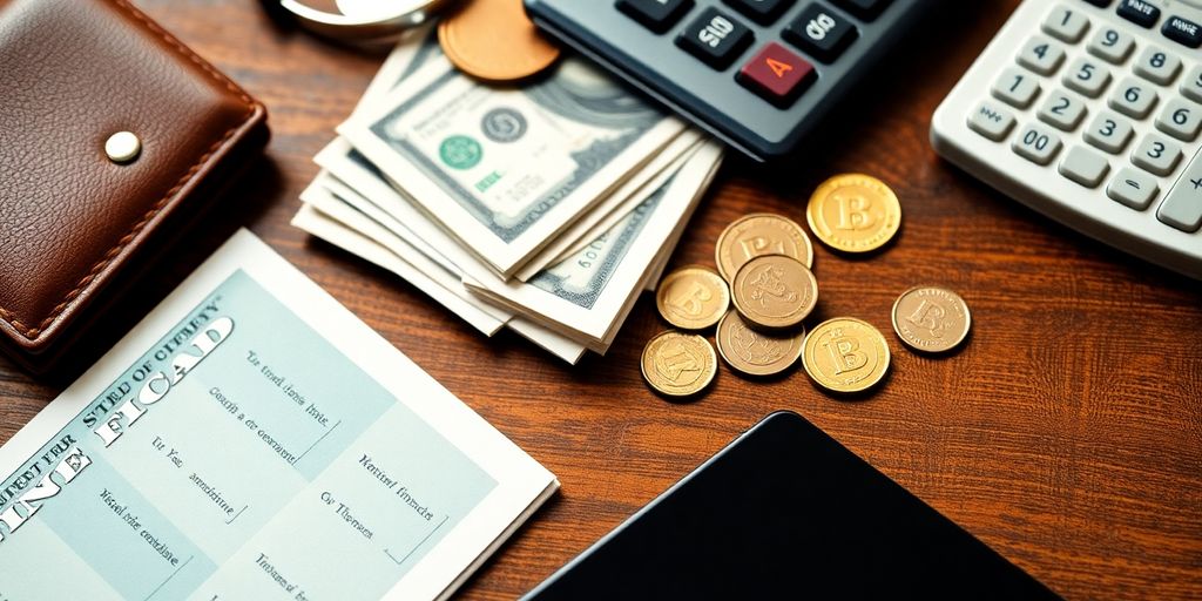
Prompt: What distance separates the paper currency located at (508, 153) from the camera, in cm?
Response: 40.2

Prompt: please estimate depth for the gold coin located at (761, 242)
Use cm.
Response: 39.3

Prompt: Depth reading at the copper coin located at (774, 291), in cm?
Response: 38.3

